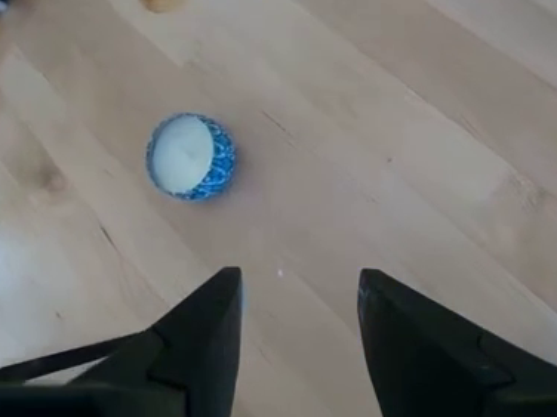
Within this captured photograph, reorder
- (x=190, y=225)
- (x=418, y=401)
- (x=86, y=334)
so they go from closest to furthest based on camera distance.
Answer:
1. (x=418, y=401)
2. (x=190, y=225)
3. (x=86, y=334)

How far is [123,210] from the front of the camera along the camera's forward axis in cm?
39.6

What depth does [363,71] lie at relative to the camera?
32.6cm

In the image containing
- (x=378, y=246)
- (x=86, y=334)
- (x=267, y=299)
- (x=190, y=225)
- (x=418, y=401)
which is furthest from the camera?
(x=86, y=334)

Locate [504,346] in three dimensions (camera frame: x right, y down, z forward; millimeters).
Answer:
(33, 20, 70)

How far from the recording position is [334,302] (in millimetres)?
321

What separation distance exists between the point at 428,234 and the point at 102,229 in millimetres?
263

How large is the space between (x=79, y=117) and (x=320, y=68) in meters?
0.226

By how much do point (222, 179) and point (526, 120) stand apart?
19.4 centimetres

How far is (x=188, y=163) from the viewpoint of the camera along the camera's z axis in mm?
336

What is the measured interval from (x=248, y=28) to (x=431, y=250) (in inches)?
8.28

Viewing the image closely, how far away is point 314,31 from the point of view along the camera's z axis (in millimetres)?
342

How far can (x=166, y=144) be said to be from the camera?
34.6 centimetres

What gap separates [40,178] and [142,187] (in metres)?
0.120

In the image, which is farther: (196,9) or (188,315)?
(196,9)

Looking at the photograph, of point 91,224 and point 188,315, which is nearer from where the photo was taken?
point 188,315

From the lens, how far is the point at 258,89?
1.167 ft

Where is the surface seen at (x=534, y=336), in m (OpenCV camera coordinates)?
(0.143, 0.072, 0.274)

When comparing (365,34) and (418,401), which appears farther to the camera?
(365,34)

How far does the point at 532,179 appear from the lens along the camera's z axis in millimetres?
281

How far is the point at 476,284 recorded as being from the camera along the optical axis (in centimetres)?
28.8

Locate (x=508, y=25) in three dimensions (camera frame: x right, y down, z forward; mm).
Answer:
(138, -110, 293)

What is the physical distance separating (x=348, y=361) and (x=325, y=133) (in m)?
0.153
